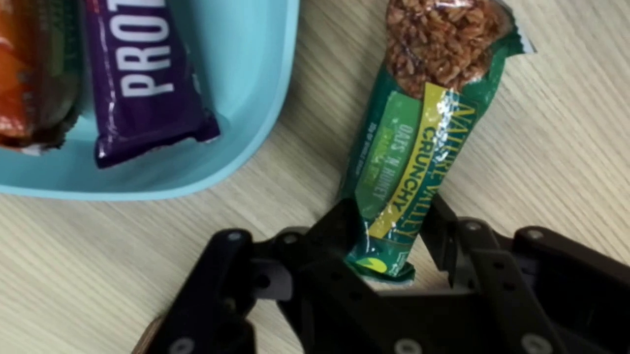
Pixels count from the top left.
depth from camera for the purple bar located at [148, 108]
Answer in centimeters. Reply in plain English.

Relative to the camera, the purple bar located at [148, 108] sits at a depth of 13.0 centimeters.

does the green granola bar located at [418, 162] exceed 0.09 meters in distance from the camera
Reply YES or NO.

YES

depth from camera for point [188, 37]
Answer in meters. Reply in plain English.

Point [188, 37] sits 0.150 meters from the camera.

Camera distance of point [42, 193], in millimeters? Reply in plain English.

Point [42, 193] has a depth from the camera of 146 millimeters.

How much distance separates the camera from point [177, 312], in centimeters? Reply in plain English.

The camera sees point [177, 312] at a depth of 8.6 centimeters.

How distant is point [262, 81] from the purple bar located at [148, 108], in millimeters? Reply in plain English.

distance from the purple bar located at [148, 108] to point [262, 81] is roughly 46 millimeters

